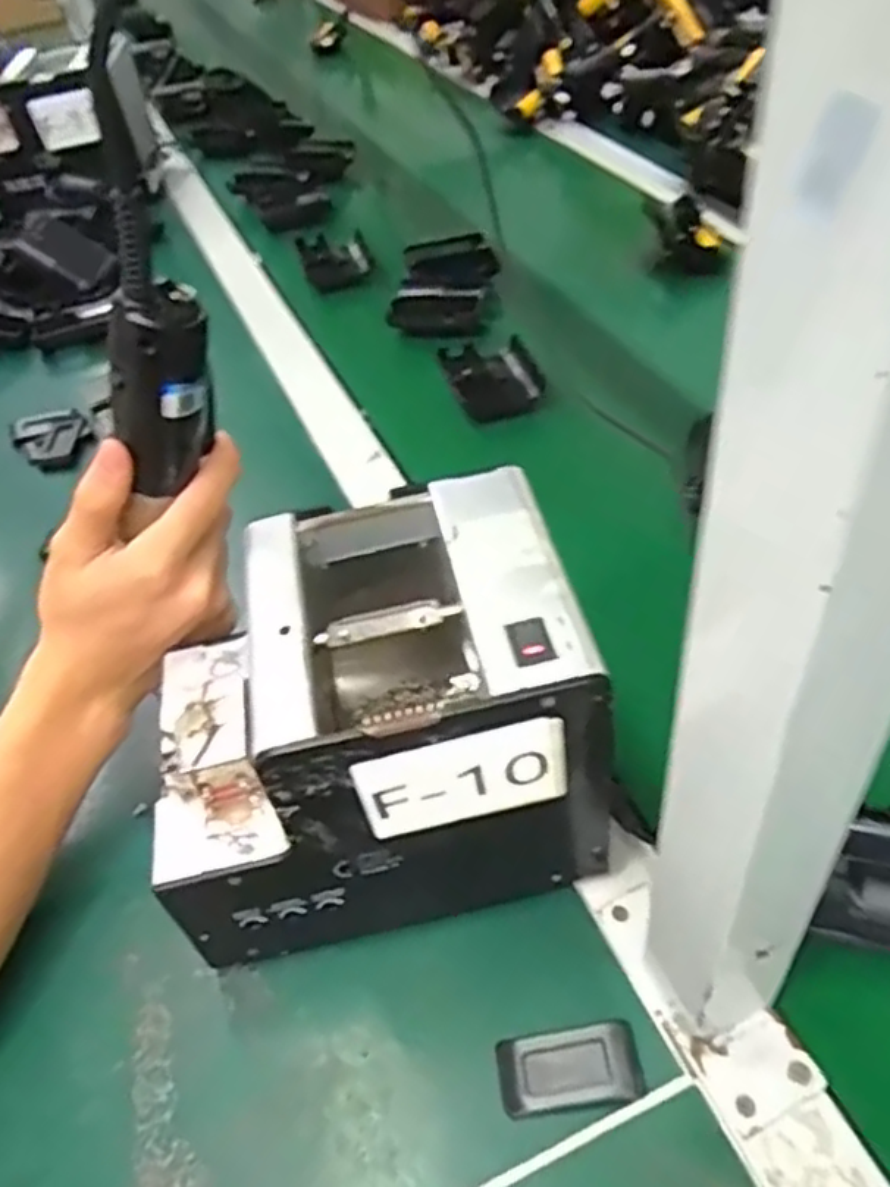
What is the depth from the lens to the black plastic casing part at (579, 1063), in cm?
34.9
